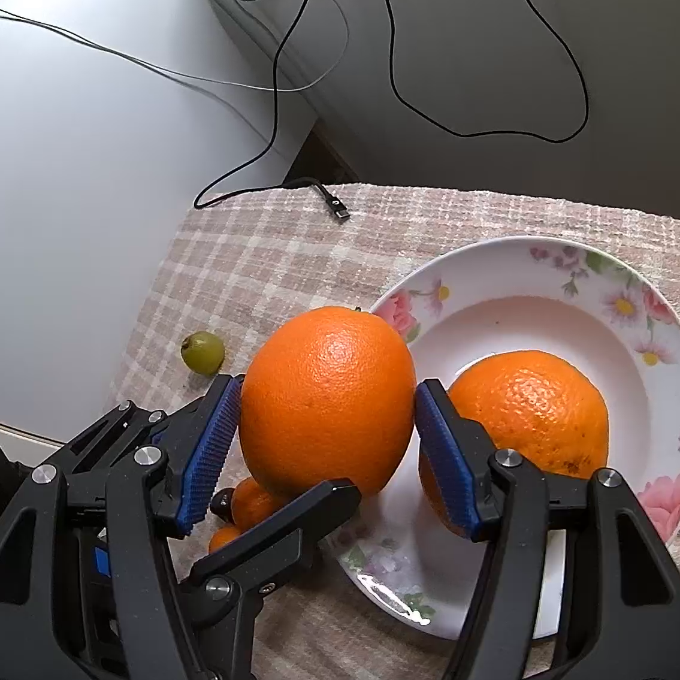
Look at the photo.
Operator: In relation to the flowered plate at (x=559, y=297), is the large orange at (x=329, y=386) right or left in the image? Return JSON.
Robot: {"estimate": "left"}
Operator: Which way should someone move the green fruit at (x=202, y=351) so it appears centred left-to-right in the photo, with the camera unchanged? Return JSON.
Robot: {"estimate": "right"}
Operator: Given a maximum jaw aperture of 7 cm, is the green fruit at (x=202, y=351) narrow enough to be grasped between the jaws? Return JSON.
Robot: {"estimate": true}
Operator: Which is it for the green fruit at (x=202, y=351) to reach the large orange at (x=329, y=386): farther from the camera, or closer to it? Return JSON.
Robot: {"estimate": "closer"}
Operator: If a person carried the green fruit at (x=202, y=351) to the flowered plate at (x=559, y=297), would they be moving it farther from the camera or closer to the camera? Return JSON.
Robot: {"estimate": "closer"}
